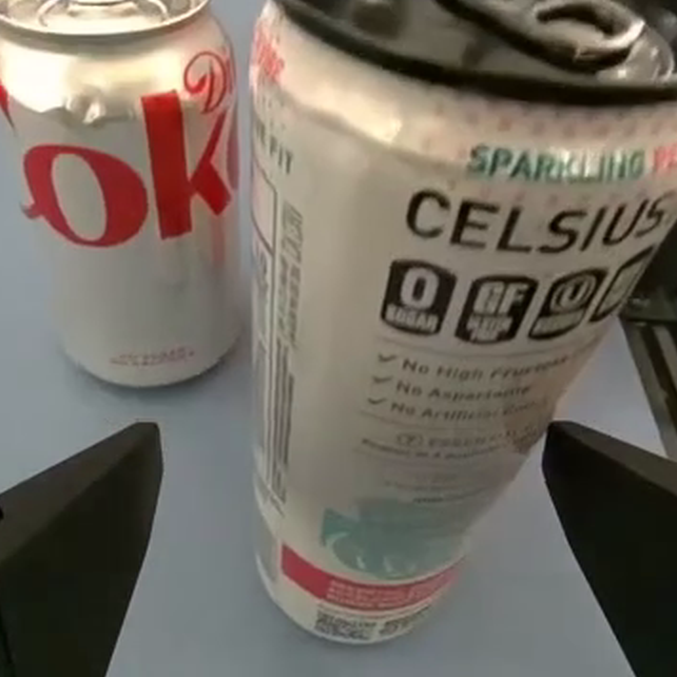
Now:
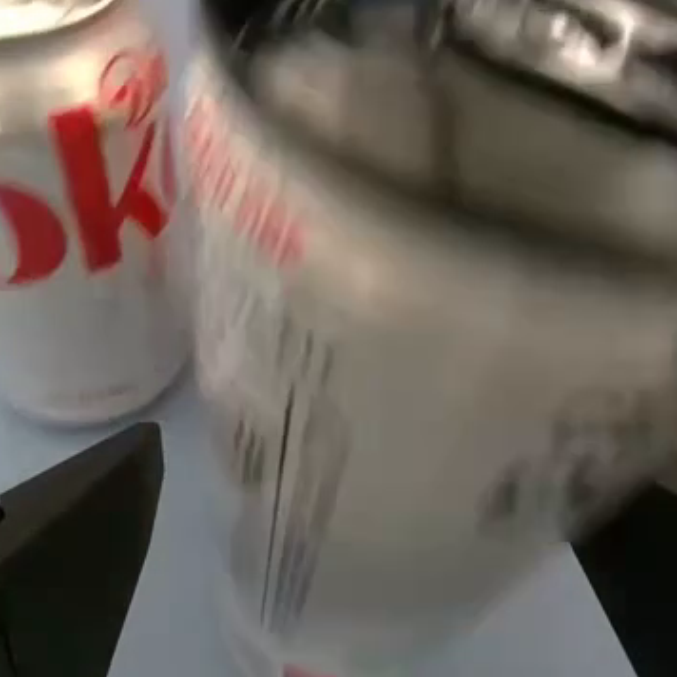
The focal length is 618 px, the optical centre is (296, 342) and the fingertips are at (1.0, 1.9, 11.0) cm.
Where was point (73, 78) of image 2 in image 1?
[163, 70]
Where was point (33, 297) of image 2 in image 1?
[113, 258]
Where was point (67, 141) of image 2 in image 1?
[154, 121]
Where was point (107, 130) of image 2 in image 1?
[187, 114]
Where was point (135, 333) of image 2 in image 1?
[195, 302]
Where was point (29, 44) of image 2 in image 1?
[130, 43]
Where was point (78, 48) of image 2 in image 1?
[169, 47]
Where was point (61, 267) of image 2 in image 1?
[139, 232]
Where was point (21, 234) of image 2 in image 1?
[110, 201]
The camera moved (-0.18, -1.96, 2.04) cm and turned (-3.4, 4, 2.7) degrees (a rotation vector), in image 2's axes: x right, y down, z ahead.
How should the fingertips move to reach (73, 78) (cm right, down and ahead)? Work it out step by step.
In image 1: (163, 70)
Lens distortion: small
With the camera's turn undone = (163, 70) rotated by (3.4, -4, -2.7) degrees = (98, 27)
Parallax in y = 27 - 78 = -51 px
Pixels from centre = 27 - 342 = -315 px
Depth = (focal length · move down - pixels from centre · move ahead) / parallax = (618 · (-1.96) - (-315) · 2.04) / (-51) = (-1211.28 - (-642.6)) / (-51) = -568.68 / (-51) = 11.2 cm
Right of the camera = (x - centre x) · depth / focal length = (73 - 296) · 11.2 / 618 = -4.0 cm
Down from the camera = (y - centre y) · depth / focal length = (78 - 342) · 11.2 / 618 = -4.8 cm
Offset = (right, down, depth) - fingertips = (-4.0, -4.8, 11.2) - (1.0, 1.9, 11.0) = (-5.0, -6.7, 0.2) cm
Between the fingers? no
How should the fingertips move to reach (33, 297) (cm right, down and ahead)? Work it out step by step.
In image 1: (113, 258)
Lens distortion: small
With the camera's turn undone = (113, 258) rotated by (3.4, -4, -2.7) degrees = (58, 228)
Parallax in y = 228 - 297 = -69 px
Pixels from centre = 228 - 342 = -114 px
Depth = (focal length · move down - pixels from centre · move ahead) / parallax = (618 · (-1.96) - (-114) · 2.04) / (-69) = (-1211.28 - (-232.56)) / (-69) = -978.72 / (-69) = 14.2 cm
Right of the camera = (x - centre x) · depth / focal length = (33 - 296) · 14.2 / 618 = -6.0 cm
Down from the camera = (y - centre y) · depth / focal length = (297 - 342) · 14.2 / 618 = -1.0 cm
Offset = (right, down, depth) - fingertips = (-6.0, -1.0, 14.2) - (1.0, 1.9, 11.0) = (-7.0, -2.9, 3.2) cm
Between the fingers? no
